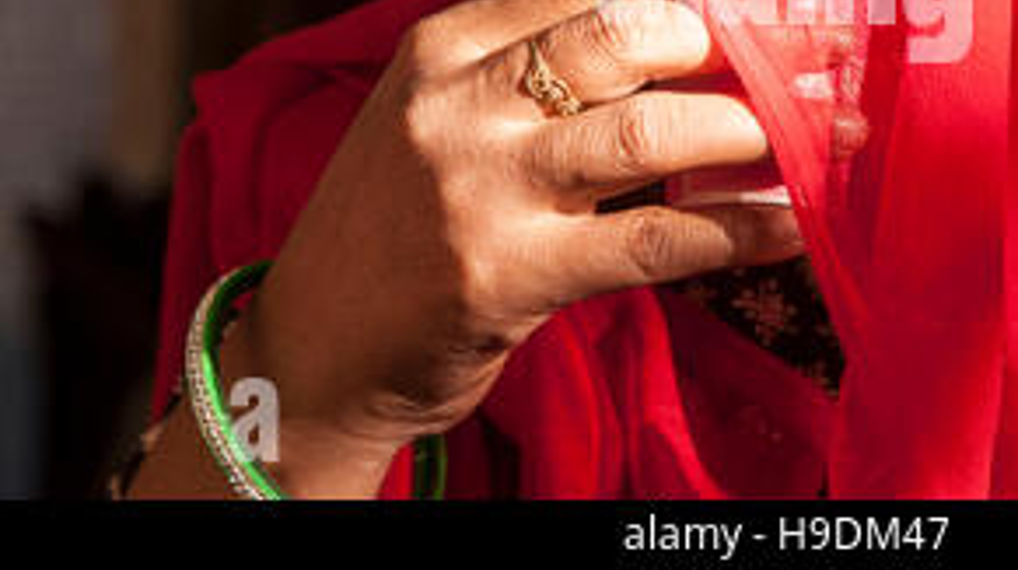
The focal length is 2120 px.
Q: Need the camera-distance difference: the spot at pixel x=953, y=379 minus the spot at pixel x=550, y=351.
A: -67 mm
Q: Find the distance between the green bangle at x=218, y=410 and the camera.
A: 455 mm
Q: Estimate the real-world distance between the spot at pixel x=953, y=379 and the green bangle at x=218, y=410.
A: 158 mm
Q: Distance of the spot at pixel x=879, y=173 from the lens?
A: 433 mm
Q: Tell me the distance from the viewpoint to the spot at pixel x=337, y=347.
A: 450 mm
